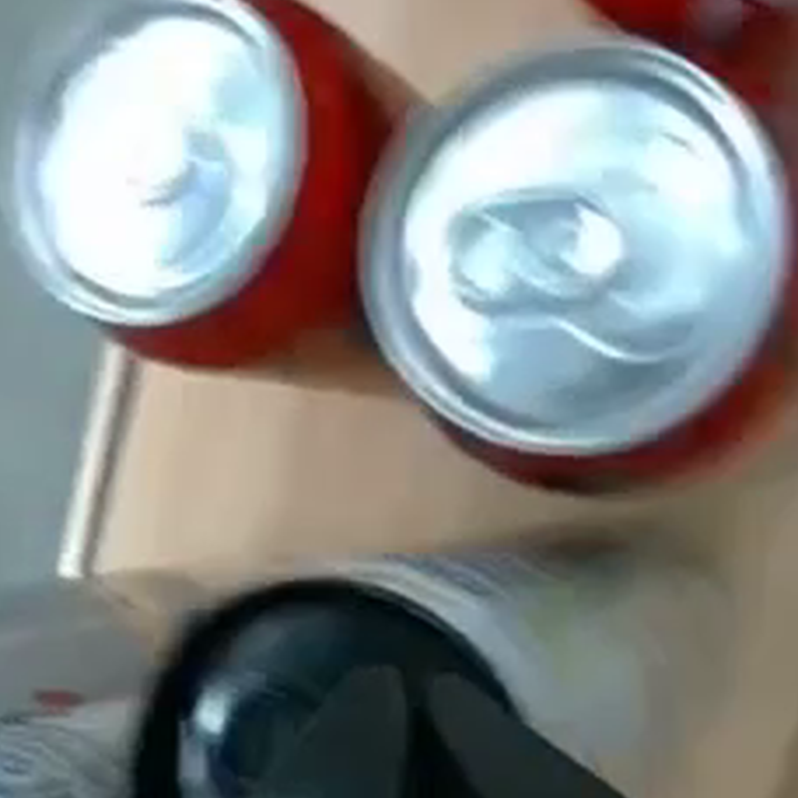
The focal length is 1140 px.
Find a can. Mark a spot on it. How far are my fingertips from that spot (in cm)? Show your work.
Where the fingertips would meet: at (409, 719), depth ≈ 11.0 cm
Can: at (593, 229), depth ≈ 14.5 cm
Ahead = object depth - fingertip depth = 14.5 - 11.0 = 3.5 cm
Right of the fingertips ≈ 2.7 cm
Down from the fingertips ≈ -5.7 cm
Straight-line distance = √(ahead² + right² + down²) = √(3.5² + 2.7² + (-5.7)²) = 7.2 cm
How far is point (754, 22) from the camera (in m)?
0.151
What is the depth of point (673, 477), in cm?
15.7
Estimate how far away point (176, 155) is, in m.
0.174
